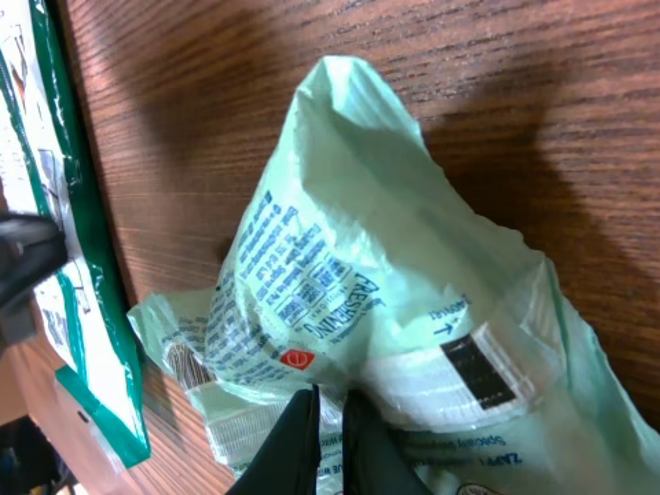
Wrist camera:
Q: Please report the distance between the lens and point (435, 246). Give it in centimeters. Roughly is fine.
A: 7 centimeters
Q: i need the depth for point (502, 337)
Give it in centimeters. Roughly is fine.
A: 6 centimeters
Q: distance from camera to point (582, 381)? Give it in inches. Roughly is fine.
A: 3 inches
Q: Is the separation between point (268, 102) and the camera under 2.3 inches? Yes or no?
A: No
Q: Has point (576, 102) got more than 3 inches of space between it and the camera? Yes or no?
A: No
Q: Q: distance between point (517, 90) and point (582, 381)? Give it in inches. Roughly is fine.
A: 2 inches
